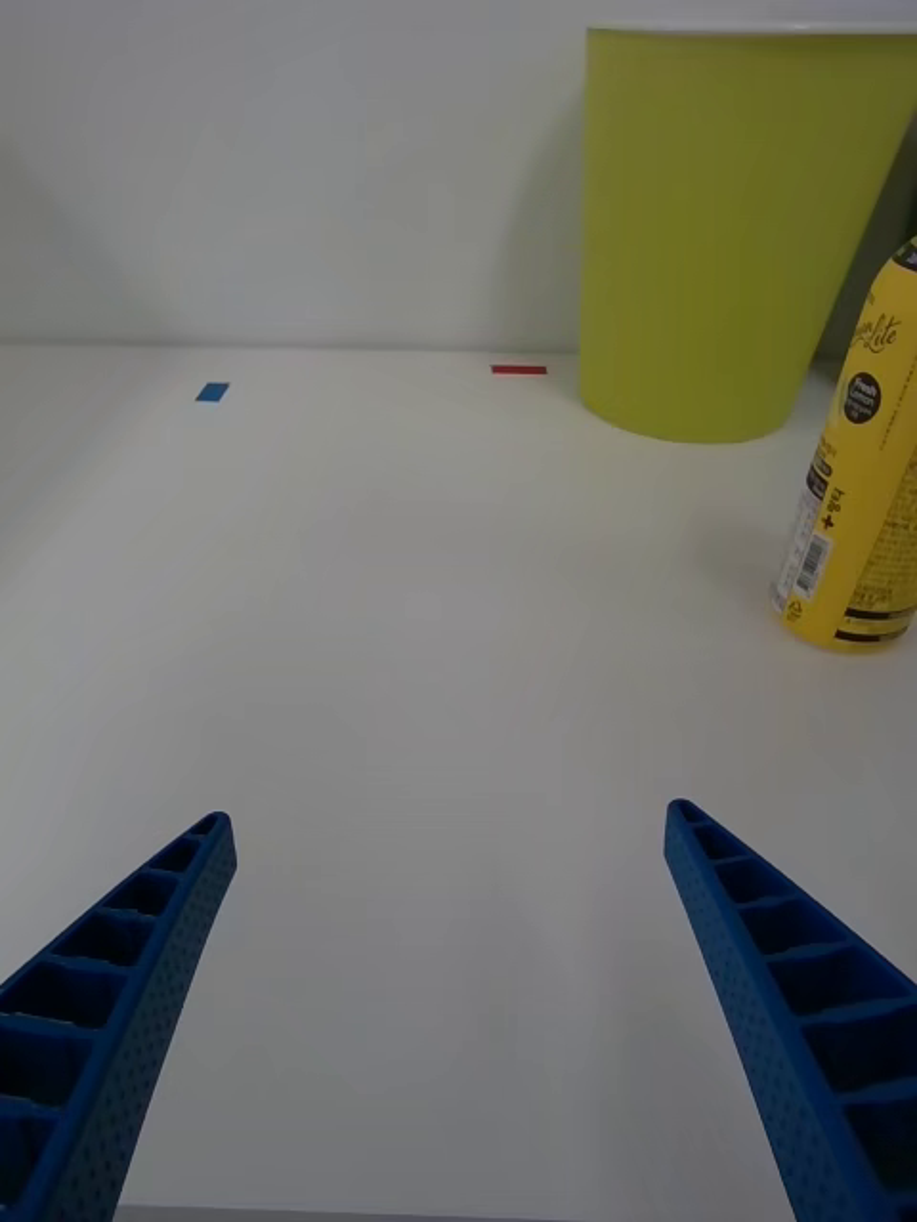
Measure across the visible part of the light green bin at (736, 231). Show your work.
Real size ≈ 23.0 cm
Edges: (744, 439), (750, 34)
Apparent size = √((750 − 744)² + (439 − 34)²) = 405 px
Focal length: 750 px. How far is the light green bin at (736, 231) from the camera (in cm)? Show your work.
Distance = focal length × real size / apparent size = 750 × 23.0 / 405 = 42.6 cm
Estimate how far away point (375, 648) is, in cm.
35.1
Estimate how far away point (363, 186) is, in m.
0.574
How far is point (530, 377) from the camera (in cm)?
60.4
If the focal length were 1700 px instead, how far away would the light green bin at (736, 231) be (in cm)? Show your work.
Distance = focal length × real size / apparent size = 1700 × 23.0 / 405 = 96.5 cm
